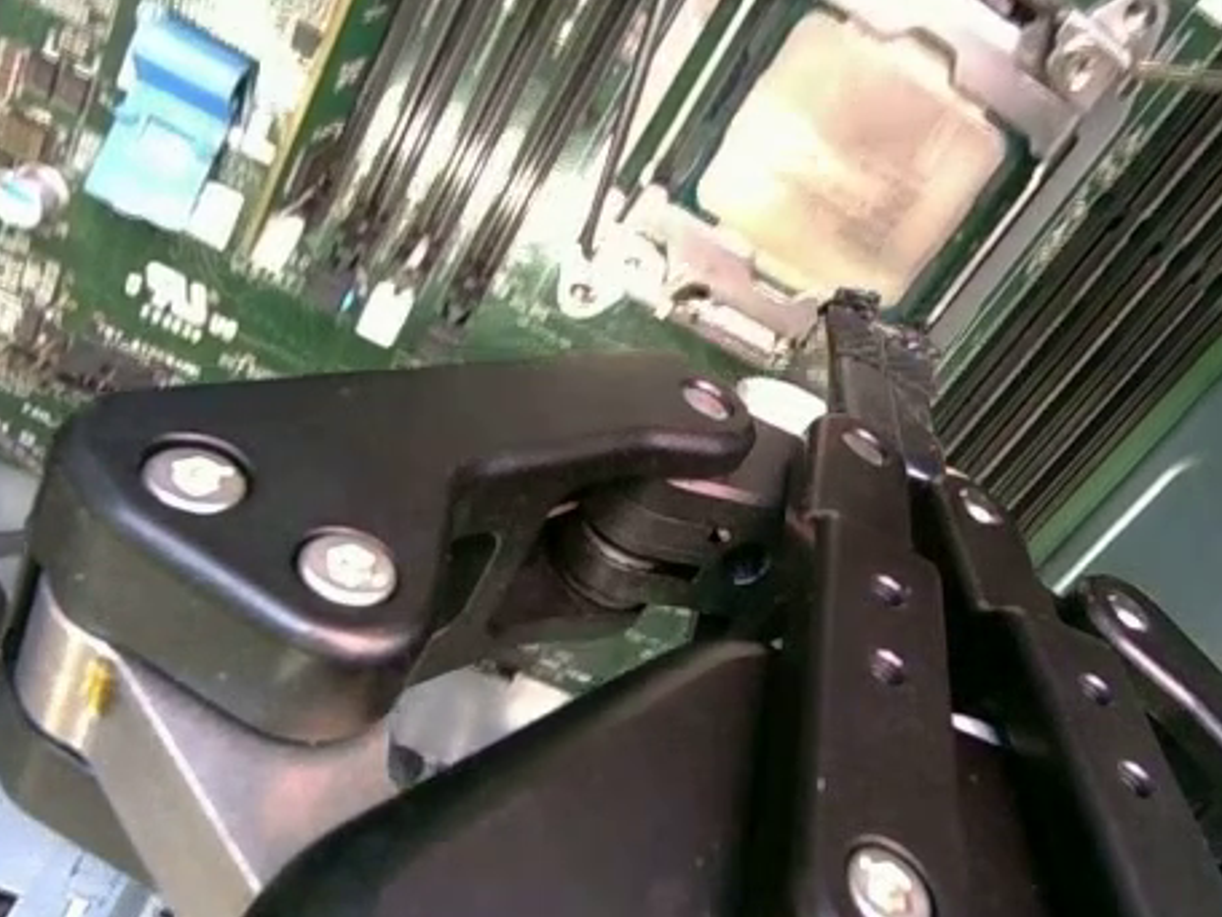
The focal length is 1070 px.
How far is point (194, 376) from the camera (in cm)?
20.8
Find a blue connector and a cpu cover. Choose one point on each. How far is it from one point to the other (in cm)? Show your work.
Blue connector: pixel (172, 108), depth ~ 17.7 cm
Cpu cover: pixel (1097, 41), depth ~ 17.7 cm
Gap in the image plane ~ 15.5 cm
Depth gap = 17.7 - 17.7 = 0.0 cm
Distance = sqrt(gap in the image plane**2 + depth gap**2) = sqrt(15.5**2 + 0.0**2) = 15.5 cm
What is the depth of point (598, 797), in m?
0.068
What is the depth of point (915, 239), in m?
0.190
